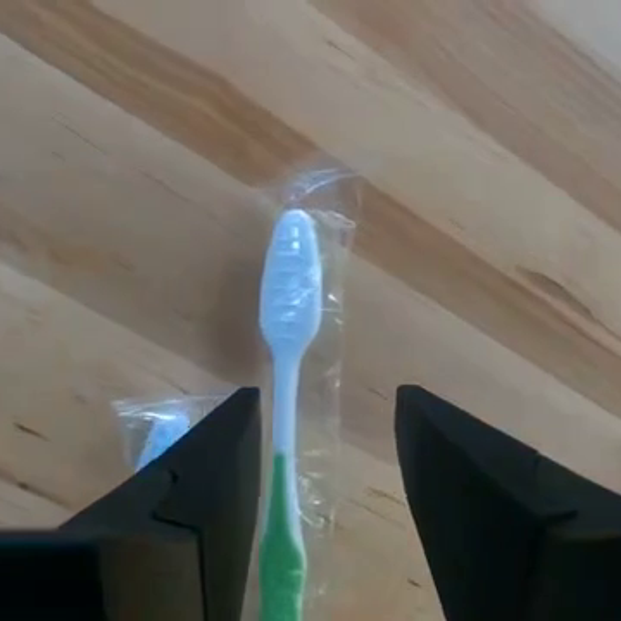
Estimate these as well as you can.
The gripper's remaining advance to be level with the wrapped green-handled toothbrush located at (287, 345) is 1.0 centimeters.
